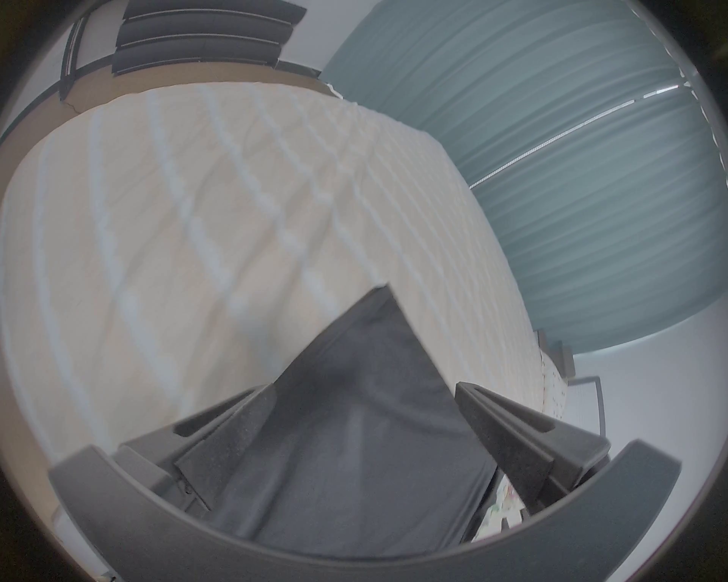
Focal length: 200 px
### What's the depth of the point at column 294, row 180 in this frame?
about 0.210 m

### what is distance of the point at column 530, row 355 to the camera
about 0.797 m

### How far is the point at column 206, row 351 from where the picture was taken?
about 0.115 m

